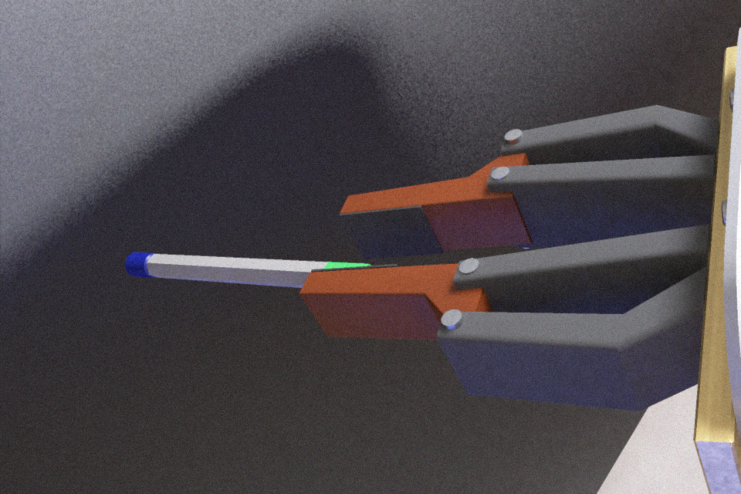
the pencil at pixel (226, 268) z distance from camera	0.236 m
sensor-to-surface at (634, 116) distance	0.198 m
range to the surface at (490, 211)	0.204 m
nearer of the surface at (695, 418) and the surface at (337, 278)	the surface at (695, 418)
